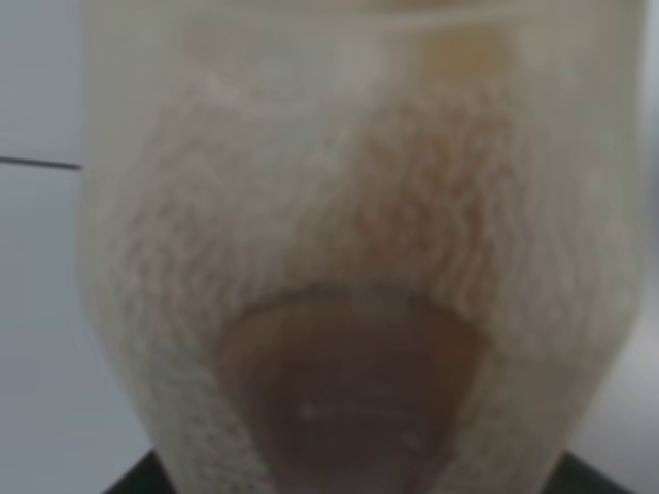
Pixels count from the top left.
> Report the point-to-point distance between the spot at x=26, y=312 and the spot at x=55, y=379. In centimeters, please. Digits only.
4.6
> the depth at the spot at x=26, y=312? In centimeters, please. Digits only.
35.1
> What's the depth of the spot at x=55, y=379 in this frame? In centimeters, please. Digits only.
37.1
